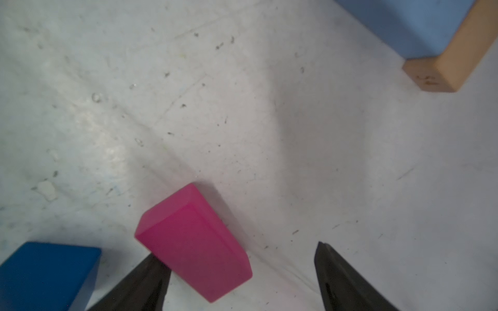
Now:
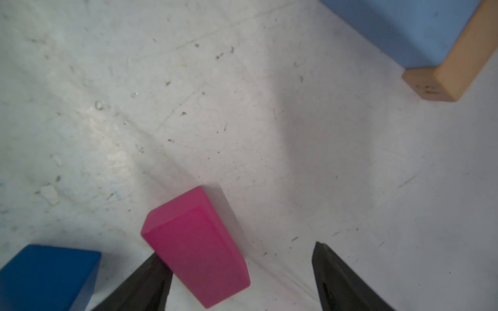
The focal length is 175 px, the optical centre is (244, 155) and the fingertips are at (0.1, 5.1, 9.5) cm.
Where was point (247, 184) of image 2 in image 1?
[248, 178]
